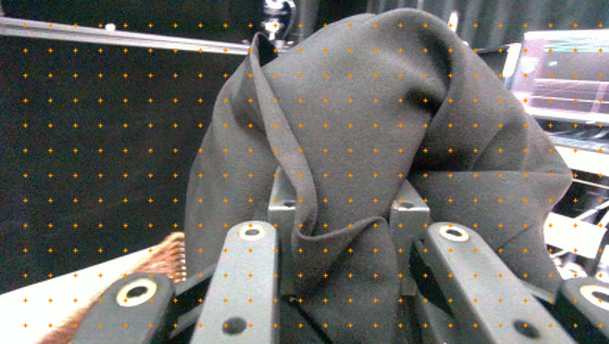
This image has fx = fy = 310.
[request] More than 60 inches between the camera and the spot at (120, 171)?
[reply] No.
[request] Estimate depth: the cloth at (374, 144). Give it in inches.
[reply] 3.1 inches.
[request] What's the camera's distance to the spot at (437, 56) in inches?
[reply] 3.3 inches.
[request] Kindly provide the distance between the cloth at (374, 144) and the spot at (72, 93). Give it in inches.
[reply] 45.3 inches.
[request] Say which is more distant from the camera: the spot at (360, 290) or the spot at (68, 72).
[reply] The spot at (68, 72).
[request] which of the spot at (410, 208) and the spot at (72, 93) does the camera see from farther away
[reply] The spot at (72, 93).
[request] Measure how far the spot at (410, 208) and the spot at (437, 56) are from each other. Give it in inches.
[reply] 1.7 inches.
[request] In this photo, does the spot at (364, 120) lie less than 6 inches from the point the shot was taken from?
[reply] Yes.
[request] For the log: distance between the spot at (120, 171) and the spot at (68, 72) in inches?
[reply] 14.9 inches.
